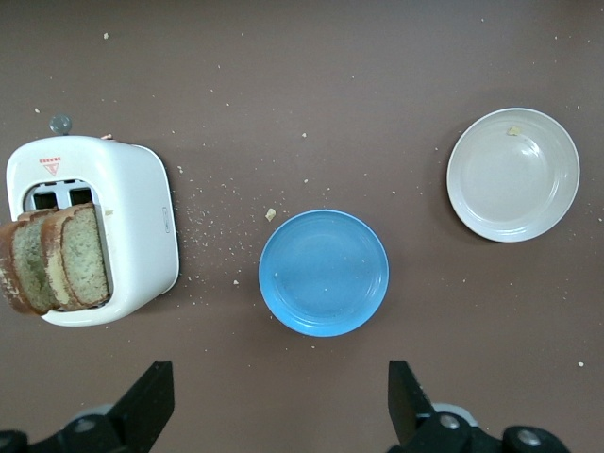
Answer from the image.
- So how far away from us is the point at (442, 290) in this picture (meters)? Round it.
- 0.58 meters
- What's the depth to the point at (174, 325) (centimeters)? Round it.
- 59 centimeters
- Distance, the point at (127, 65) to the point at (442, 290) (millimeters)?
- 596 millimeters
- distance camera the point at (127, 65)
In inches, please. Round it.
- 22 inches
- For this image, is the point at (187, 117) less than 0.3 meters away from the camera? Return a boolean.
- false
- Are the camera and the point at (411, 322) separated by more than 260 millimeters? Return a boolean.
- true
